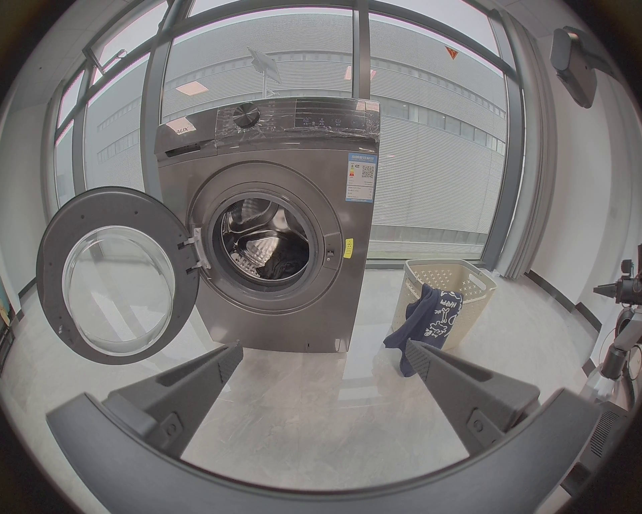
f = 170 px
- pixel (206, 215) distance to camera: 41.6 centimetres
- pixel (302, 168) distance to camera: 36.2 centimetres
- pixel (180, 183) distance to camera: 36.6 centimetres
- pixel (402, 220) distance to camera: 124.5 centimetres
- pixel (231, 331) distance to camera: 60.9 centimetres
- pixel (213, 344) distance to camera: 64.8 centimetres
